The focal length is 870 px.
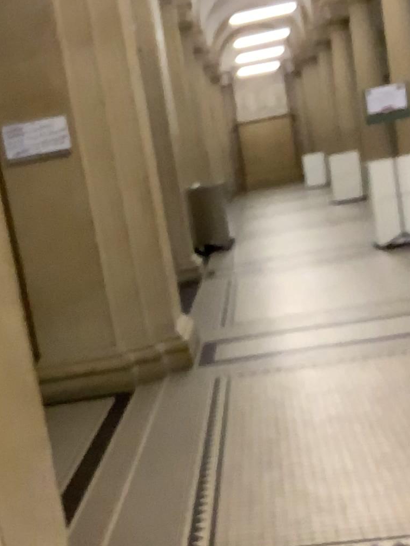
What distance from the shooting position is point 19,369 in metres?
2.33

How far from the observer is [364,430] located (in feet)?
13.6

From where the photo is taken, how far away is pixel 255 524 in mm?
3275

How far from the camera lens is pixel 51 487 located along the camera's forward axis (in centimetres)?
257

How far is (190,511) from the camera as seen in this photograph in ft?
11.4

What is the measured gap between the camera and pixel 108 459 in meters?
4.28
